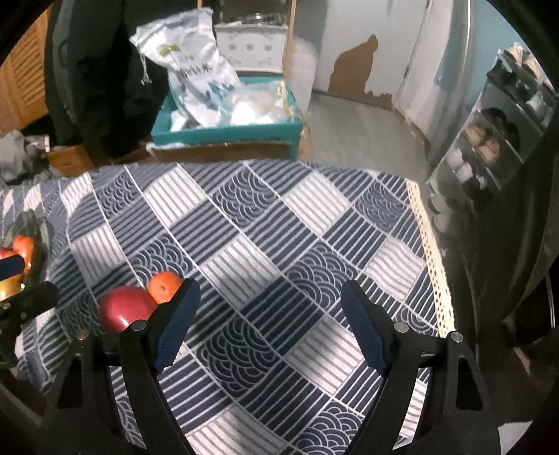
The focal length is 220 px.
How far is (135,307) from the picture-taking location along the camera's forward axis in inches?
6.36

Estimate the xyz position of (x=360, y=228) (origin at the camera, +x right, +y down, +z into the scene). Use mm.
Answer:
(130, 2, 293)

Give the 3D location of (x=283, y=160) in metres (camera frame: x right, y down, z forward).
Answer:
(0.020, -0.102, 0.326)

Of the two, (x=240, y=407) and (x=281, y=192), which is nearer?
(x=240, y=407)

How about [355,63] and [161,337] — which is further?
[355,63]

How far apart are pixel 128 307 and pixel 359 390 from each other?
258mm

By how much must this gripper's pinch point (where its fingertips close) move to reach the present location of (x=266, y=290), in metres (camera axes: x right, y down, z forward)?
(-0.006, 0.039, 0.117)

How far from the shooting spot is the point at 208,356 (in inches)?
7.68

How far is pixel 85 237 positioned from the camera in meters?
0.233

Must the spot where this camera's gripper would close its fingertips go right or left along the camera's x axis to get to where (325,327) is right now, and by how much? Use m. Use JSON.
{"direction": "right", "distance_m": 0.063}

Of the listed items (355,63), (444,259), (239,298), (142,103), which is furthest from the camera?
(355,63)

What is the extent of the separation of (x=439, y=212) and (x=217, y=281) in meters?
1.036

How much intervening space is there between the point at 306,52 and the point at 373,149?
626 millimetres

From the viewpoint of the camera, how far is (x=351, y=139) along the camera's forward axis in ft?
3.539

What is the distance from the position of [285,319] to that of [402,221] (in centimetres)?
22.5

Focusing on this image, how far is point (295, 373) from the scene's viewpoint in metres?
0.193

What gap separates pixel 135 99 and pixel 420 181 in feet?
4.321

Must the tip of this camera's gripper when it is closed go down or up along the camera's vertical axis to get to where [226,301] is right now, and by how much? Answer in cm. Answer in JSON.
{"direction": "down", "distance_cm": 5.1}

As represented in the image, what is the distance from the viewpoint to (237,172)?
30.5 cm

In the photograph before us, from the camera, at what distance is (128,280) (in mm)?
230

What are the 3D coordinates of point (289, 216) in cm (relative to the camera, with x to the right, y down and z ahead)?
(2.6, -1.3, 29.2)

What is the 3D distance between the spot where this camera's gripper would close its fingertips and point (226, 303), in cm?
12.8

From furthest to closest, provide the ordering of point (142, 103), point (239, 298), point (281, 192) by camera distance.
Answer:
point (142, 103) → point (281, 192) → point (239, 298)

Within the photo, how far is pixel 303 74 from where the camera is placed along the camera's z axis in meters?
0.854

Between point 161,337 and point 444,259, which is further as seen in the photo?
point 444,259

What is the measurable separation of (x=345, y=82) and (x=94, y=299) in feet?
5.765

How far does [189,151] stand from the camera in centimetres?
45.7
